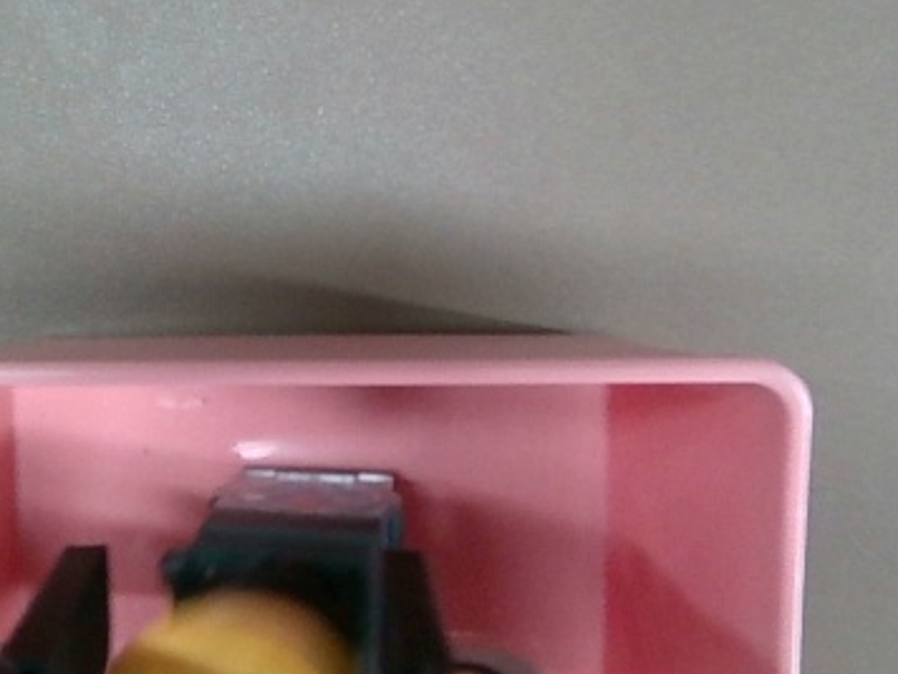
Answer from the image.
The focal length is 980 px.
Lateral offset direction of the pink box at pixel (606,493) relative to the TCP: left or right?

To line up with the pink box at pixel (606,493), the gripper must shift right.

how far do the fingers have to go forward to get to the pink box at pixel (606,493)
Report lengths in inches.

Ignoring sideways offset, the pink box at pixel (606,493) is ahead of the fingertips along the gripper's pointing direction by 1.7 in.

